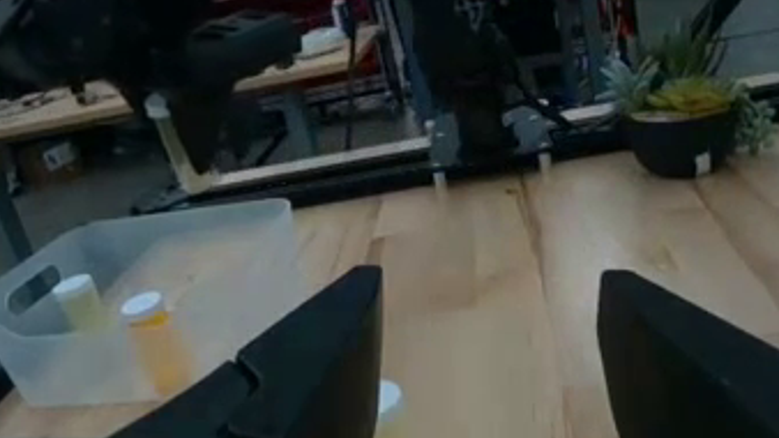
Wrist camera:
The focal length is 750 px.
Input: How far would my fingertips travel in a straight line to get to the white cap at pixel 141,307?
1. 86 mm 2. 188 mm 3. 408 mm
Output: 3
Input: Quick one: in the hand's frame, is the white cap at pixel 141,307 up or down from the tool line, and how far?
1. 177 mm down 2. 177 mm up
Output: 1
